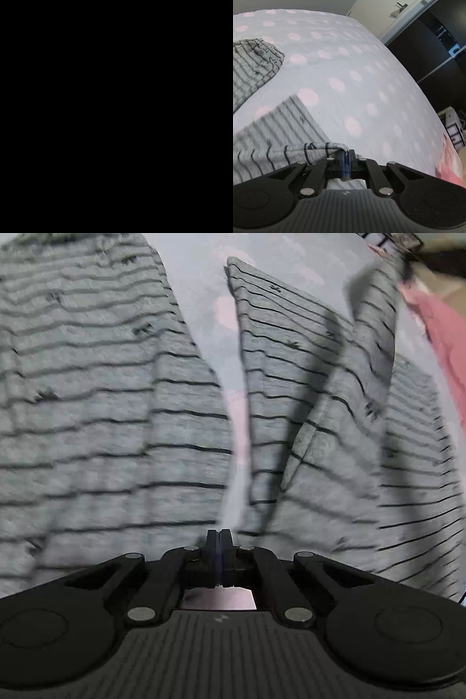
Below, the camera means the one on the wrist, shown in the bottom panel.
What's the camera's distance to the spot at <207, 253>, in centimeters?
27.8

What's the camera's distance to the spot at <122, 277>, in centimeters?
21.3

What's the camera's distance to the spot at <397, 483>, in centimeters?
32.1

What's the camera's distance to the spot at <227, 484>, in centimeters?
20.0

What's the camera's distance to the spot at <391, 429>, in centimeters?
34.7

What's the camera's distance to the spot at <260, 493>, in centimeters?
20.6

